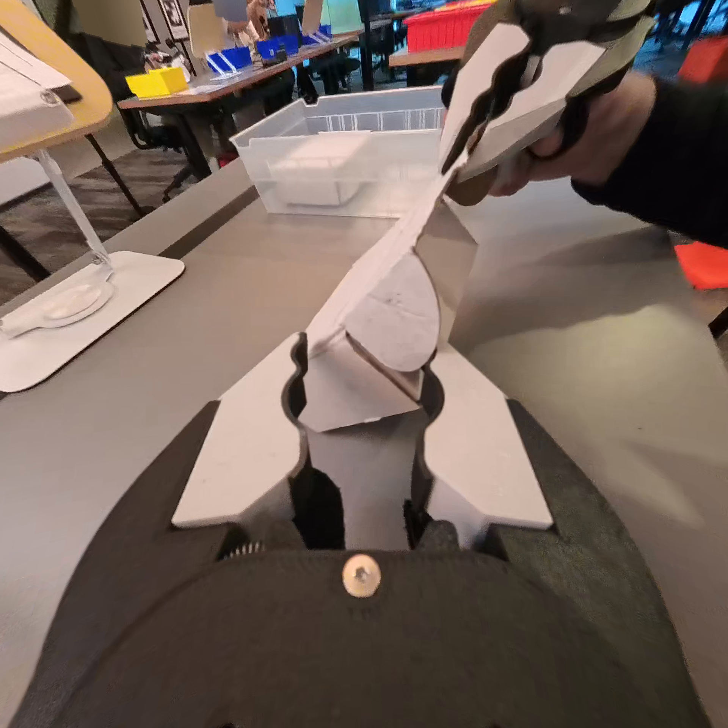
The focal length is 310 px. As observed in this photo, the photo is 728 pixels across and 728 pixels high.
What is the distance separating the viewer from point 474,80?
170mm

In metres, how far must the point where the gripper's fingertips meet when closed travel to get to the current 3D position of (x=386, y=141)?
0.31

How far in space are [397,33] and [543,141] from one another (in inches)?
234.81

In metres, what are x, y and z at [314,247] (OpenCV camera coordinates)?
(-0.065, -0.152, 0.400)

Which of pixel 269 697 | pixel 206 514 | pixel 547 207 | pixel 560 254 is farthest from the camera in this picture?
pixel 547 207

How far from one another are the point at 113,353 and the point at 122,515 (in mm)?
328

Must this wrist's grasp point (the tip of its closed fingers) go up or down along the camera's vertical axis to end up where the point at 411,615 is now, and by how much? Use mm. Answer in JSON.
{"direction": "down", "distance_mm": 52}

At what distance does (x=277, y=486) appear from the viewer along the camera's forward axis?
0.07 m

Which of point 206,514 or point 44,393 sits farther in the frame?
point 44,393

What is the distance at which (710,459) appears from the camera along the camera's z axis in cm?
18.2

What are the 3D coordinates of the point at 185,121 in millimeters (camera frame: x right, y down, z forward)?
(-1160, -1580, 1991)

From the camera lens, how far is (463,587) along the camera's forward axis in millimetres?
48

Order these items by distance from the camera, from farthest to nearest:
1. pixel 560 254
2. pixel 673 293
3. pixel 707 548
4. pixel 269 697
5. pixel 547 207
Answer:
pixel 547 207 → pixel 560 254 → pixel 673 293 → pixel 707 548 → pixel 269 697

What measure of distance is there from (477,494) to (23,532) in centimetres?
30.0

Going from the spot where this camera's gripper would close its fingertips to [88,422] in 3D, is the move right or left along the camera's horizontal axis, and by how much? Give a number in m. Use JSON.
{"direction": "left", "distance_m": 0.232}

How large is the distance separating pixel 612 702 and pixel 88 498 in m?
0.29

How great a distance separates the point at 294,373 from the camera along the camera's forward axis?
10.3 centimetres

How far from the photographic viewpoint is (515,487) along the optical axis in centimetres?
6.7

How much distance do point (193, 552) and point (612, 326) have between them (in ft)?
1.05

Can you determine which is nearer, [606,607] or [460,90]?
[606,607]

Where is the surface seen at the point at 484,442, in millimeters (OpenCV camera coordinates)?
(31, 20, 77)

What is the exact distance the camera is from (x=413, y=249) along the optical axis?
0.10 meters

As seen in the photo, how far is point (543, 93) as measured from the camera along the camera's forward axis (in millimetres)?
159

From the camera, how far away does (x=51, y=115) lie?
0.913 ft

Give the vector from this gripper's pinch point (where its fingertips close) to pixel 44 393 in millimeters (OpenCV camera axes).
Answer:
(-300, 43, 136)

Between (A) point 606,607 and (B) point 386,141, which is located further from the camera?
(B) point 386,141

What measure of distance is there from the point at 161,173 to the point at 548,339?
4407mm
